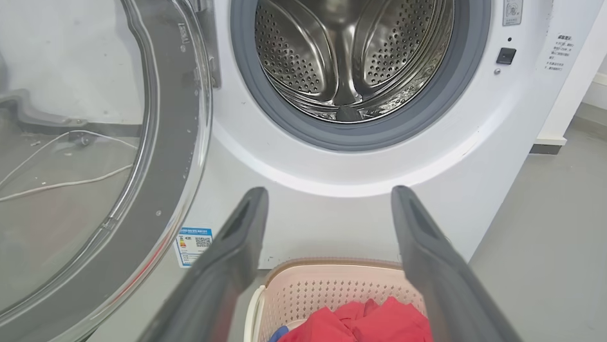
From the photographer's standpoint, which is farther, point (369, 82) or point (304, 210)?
point (369, 82)

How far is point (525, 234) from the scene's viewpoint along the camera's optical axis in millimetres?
818

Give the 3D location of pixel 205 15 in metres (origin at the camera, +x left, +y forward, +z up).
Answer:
(0.123, 0.407, 0.195)

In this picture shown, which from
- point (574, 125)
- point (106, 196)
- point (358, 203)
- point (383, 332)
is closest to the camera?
point (106, 196)

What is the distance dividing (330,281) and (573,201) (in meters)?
0.926

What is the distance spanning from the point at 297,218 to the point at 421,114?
0.918 feet

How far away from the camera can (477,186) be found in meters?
0.530

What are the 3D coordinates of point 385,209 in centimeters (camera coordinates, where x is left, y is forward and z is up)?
(-14.8, 55.9, -6.9)

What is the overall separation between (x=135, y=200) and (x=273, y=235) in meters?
0.310

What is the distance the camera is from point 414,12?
74.8 centimetres

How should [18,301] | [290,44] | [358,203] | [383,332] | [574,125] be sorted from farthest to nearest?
1. [574,125]
2. [290,44]
3. [358,203]
4. [383,332]
5. [18,301]

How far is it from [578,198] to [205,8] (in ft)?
3.963

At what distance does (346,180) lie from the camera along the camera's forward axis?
54.3cm

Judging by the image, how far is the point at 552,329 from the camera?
0.587 meters

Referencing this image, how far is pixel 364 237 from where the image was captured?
606 millimetres

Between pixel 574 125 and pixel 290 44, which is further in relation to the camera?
pixel 574 125

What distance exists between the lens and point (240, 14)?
0.407 m

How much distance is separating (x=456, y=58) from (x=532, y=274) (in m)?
0.599

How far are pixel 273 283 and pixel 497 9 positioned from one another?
0.509 meters

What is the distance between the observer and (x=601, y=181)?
1.036 m

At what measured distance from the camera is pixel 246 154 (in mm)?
517

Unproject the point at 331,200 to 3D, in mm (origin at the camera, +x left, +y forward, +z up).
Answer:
(-48, 550, -52)

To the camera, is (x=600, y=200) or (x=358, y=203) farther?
(x=600, y=200)
